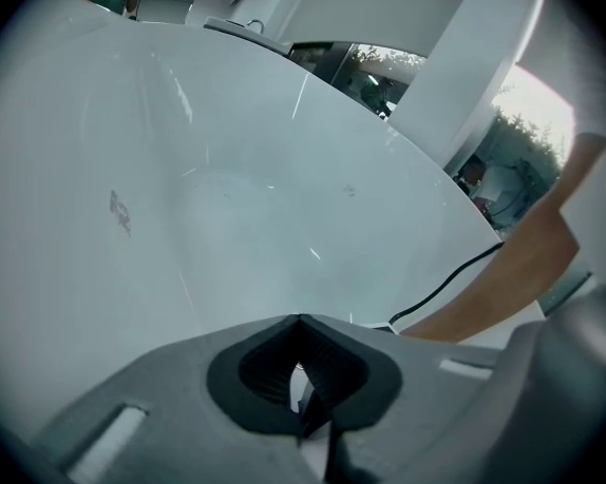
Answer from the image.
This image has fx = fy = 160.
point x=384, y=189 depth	387 millimetres.
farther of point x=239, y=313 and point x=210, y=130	Point x=210, y=130.
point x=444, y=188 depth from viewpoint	281 millimetres.
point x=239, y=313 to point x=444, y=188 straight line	555 millimetres.
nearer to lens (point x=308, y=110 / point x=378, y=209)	Point x=378, y=209.
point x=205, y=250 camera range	391 millimetres.
